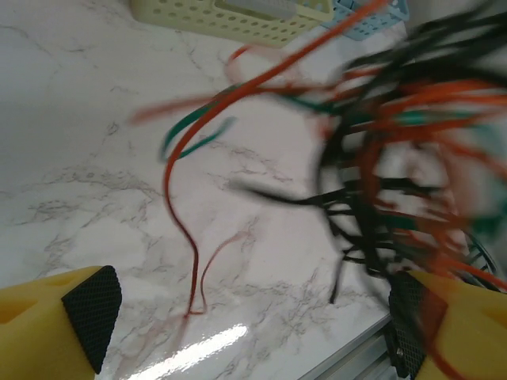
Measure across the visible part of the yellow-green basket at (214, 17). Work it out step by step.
True span ≈ 18.2 cm
Edges: (153, 23), (319, 23)
Apparent span = 319 - 153 = 166 px
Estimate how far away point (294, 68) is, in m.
0.415
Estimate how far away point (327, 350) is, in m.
0.350
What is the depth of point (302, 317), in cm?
33.8
